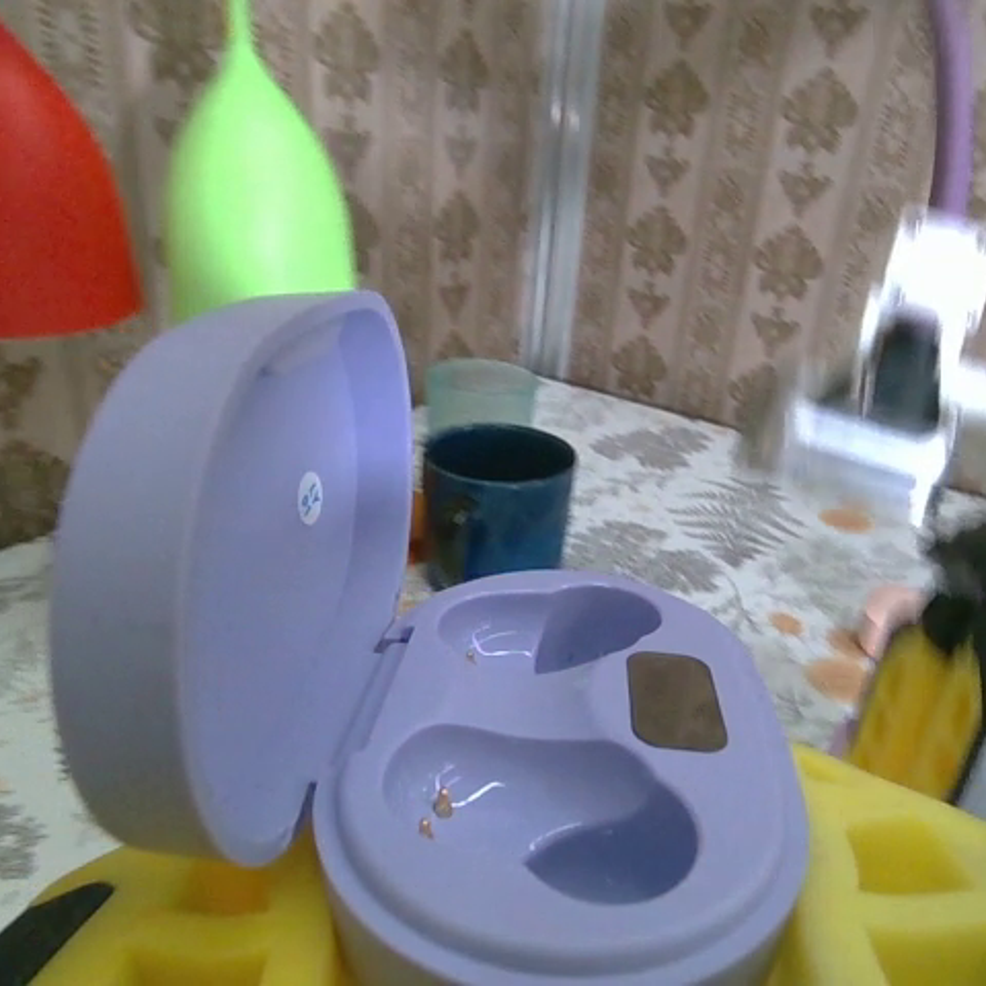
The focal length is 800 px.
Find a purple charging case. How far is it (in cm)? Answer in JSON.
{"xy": [520, 789], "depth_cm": 6.7}
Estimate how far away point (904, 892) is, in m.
0.069
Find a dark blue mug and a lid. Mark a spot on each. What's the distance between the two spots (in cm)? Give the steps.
Dark blue mug: pixel (498, 494), depth ~ 41.9 cm
Lid: pixel (233, 524), depth ~ 6.4 cm
Offset across the image ~ 0.4 cm
Depth offset = 41.9 - 6.4 = 35.5 cm
Total distance = sqrt(offset across the image**2 + depth offset**2) = sqrt(0.4**2 + 35.5**2) = 35.5 cm
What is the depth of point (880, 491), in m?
0.164
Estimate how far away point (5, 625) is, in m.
0.409
